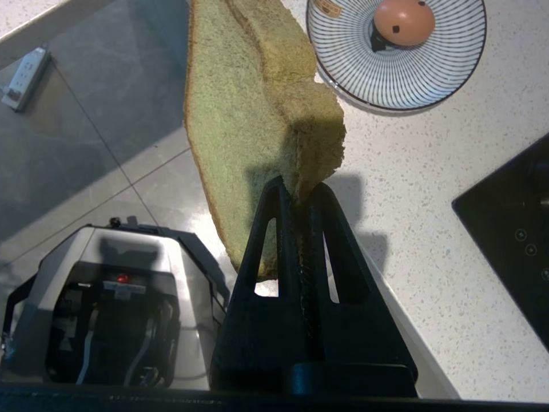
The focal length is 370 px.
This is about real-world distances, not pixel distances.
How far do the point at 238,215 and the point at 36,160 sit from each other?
4.075ft

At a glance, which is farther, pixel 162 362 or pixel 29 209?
pixel 29 209

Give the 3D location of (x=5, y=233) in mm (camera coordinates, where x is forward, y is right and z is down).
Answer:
(1135, -853, 86)

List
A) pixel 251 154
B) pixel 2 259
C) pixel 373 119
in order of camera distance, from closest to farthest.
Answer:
pixel 251 154, pixel 373 119, pixel 2 259

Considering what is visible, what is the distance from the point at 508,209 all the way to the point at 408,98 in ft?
0.53

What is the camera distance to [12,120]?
115.6 cm

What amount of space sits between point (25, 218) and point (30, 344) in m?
0.44

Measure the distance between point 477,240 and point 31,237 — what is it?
48.63 inches

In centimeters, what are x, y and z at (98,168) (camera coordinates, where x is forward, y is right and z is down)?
(116.2, -56.3, -12.0)

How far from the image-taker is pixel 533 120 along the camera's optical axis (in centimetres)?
41.2

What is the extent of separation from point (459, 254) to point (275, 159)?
0.34 metres

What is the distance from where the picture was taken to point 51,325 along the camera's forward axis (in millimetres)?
911

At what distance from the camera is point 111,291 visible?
94.6cm

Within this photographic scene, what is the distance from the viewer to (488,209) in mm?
401

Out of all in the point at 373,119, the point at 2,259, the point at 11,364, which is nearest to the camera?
the point at 373,119

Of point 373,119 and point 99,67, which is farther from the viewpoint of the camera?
point 99,67

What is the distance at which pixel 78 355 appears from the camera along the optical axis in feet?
3.05

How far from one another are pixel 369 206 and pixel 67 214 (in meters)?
1.07

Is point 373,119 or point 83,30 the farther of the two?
point 83,30

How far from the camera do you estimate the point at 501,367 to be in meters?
0.40

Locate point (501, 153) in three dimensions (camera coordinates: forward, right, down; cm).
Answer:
(40.8, 24.5, -5.7)

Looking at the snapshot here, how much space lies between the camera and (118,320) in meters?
0.95

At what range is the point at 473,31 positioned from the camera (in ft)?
1.24
